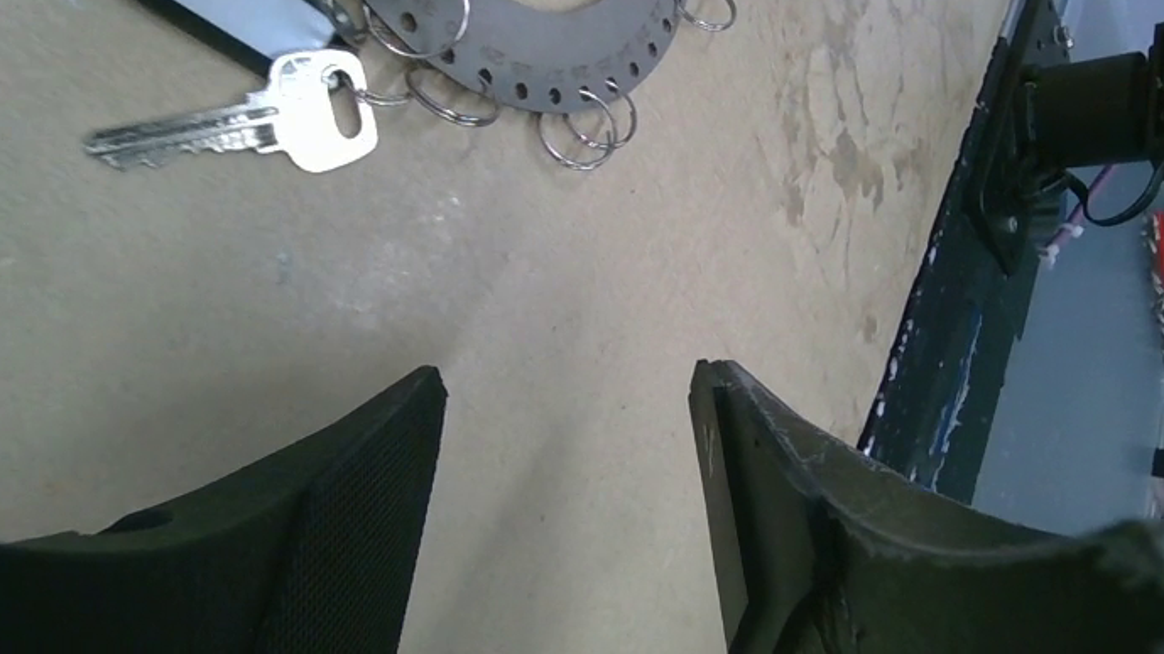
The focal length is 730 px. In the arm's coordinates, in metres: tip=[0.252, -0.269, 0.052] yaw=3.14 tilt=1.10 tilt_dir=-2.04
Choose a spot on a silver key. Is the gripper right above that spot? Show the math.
Silver key: at (281, 120)
Spot straight below the gripper: (467, 362)
Gap right in the picture ~ -0.047 m
Gap up in the picture ~ 0.051 m
Picture right, in the arm's axes = (cos(yaw), sin(yaw)) = (cos(3.14), sin(3.14)) = (-1.000, 0.002)
Picture up, in the arm's axes = (-sin(yaw), cos(yaw)) = (-0.002, -1.000)
Move = gap right * picture right + gap up * picture up = -0.047 * (-1.000, 0.002) + 0.051 * (-0.002, -1.000) = (0.047, -0.051) m
Target = tip + move = (0.252, -0.269) + (0.047, -0.051) = (0.299, -0.320) m
Length of the move = sqrt(0.047**2 + (-0.051)**2) = 0.069 m
Lined up (within 0.02 m)? 0.069 >= 0.02, so no
